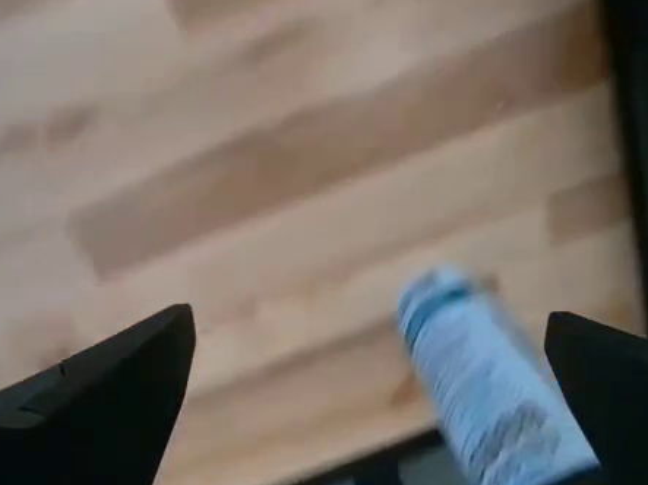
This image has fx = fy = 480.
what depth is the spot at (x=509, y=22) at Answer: 243 mm from the camera.
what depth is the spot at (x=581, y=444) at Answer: 146 mm from the camera.
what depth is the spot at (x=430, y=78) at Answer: 249 mm from the camera.
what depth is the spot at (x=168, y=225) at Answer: 264 mm from the camera.
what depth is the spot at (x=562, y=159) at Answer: 271 mm from the camera.
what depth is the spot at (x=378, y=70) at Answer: 246 mm from the camera.
